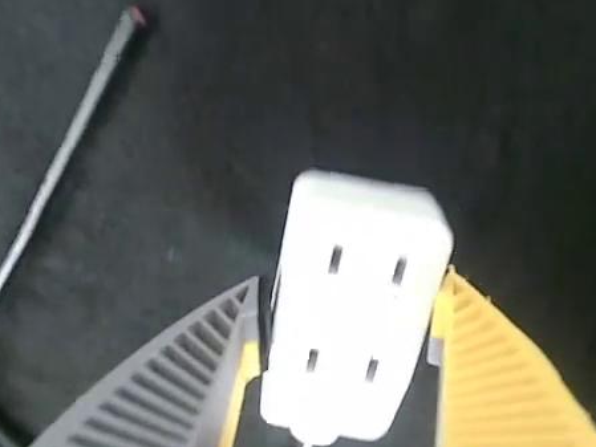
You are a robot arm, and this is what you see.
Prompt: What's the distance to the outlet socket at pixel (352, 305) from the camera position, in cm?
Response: The outlet socket at pixel (352, 305) sits about 11.2cm away.

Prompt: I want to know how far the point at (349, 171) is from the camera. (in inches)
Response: About 4.9in.

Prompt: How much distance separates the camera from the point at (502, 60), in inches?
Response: 4.5in, roughly.

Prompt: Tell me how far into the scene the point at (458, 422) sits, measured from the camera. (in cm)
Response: It's 8.9cm away.

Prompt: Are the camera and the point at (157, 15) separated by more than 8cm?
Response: Yes.

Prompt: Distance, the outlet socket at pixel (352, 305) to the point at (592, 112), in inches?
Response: 2.4in

